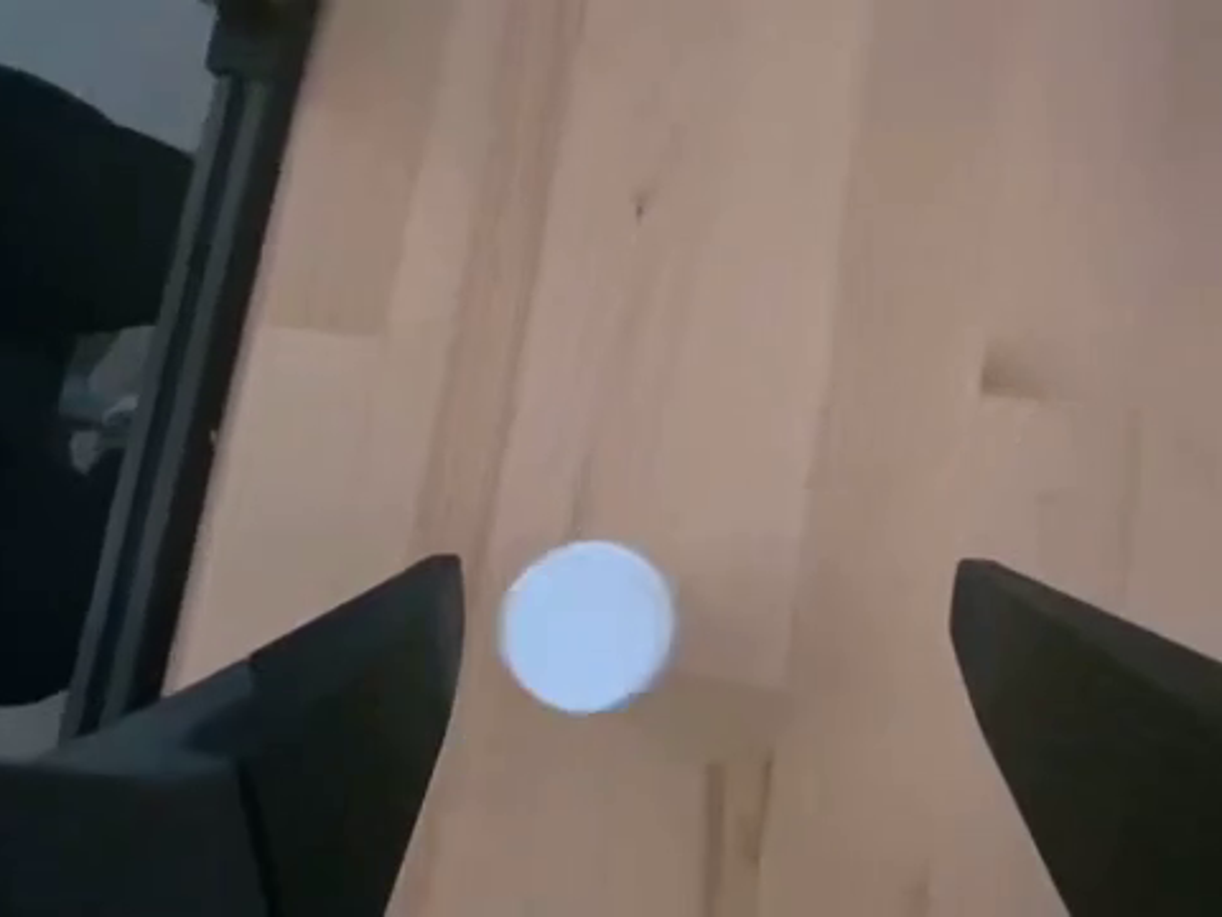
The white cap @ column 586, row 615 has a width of 0.038 metres.
